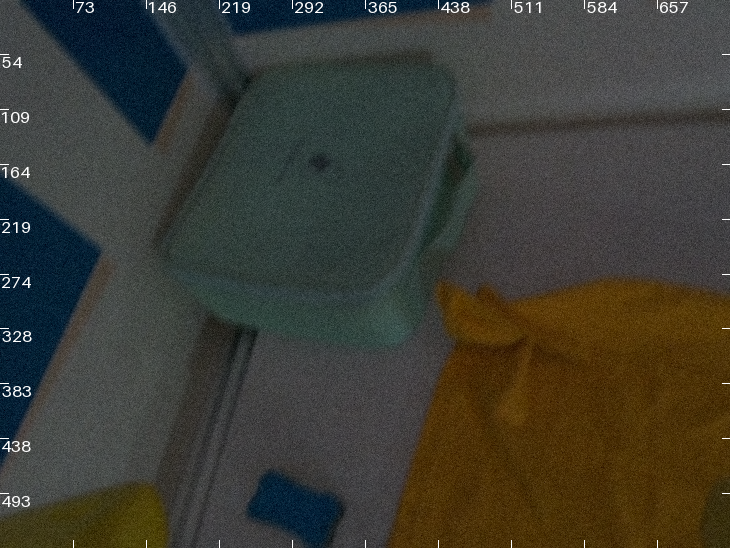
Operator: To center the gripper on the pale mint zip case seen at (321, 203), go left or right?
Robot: left
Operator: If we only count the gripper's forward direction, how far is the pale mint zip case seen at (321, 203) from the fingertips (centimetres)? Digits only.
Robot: 36.9
